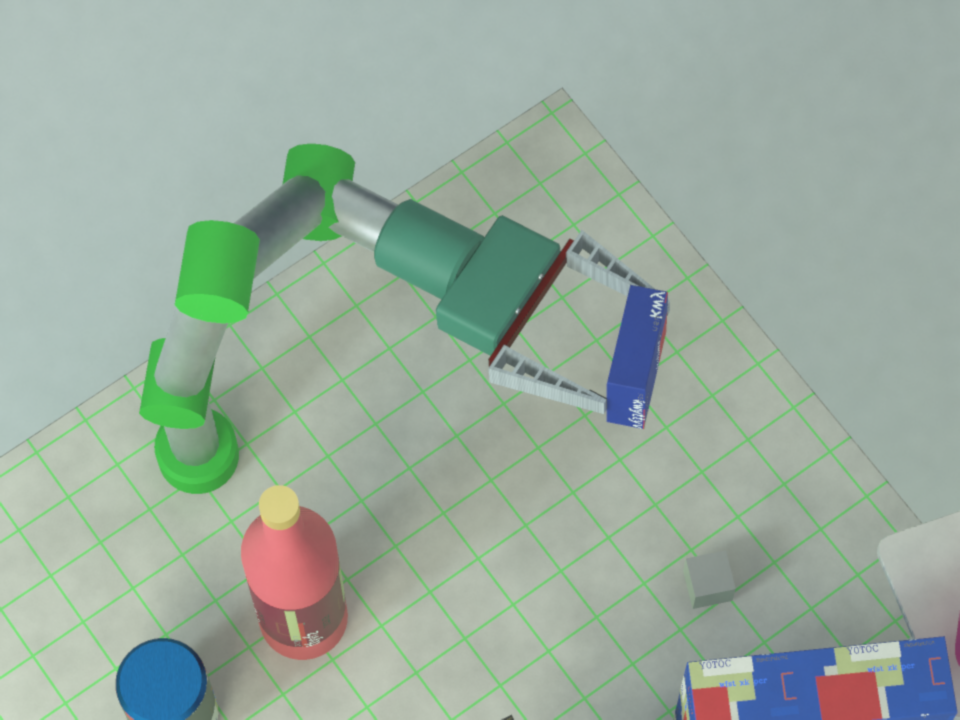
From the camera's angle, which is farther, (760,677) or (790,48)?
(790,48)

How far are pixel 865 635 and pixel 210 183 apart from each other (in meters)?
1.334

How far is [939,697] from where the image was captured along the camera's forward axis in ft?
6.695

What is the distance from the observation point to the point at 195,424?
227.9cm

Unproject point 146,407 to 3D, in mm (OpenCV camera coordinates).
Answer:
(-268, 38, 2255)

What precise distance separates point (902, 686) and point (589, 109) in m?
1.556

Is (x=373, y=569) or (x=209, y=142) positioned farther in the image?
(x=209, y=142)

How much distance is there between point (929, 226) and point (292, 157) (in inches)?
56.35

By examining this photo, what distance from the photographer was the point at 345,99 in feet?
11.468

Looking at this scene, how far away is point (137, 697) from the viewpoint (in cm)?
225.4

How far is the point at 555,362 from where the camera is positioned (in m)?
2.477

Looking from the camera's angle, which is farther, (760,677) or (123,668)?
(123,668)

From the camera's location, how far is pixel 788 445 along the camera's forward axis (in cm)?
244.8

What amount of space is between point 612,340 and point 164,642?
1.624ft

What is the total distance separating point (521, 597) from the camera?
2.398 metres

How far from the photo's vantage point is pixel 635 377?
206.5cm

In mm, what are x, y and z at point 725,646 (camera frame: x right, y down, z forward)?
(208, 243, 2382)

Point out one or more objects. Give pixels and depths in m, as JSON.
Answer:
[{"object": "bottle", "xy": [294, 577], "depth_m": 2.190}]
